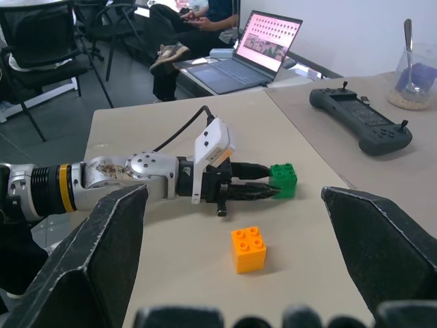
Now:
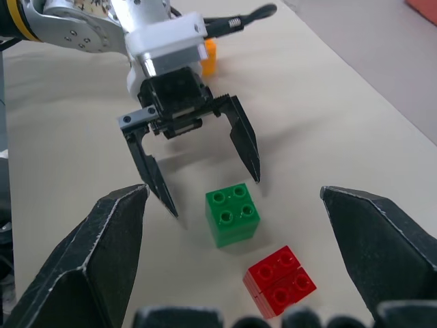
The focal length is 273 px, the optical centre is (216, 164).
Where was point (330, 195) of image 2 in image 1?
on the gripper
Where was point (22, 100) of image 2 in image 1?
hidden
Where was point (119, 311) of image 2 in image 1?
on the gripper
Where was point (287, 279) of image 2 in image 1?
out of view
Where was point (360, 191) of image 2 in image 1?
on the gripper
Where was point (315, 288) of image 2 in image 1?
out of view
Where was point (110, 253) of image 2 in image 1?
on the gripper
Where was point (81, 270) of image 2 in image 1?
on the gripper
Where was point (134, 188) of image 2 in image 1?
on the gripper
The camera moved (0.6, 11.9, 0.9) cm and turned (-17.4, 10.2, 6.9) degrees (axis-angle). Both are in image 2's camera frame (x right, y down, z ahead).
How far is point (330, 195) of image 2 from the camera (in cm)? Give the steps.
Same point in image 1: it moves with the camera, so can't triangulate
Estimated depth ≈ 9.8 cm
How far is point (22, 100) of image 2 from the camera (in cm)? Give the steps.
Same point in image 1: hidden, so can't triangulate
Estimated depth ≈ 28.0 cm
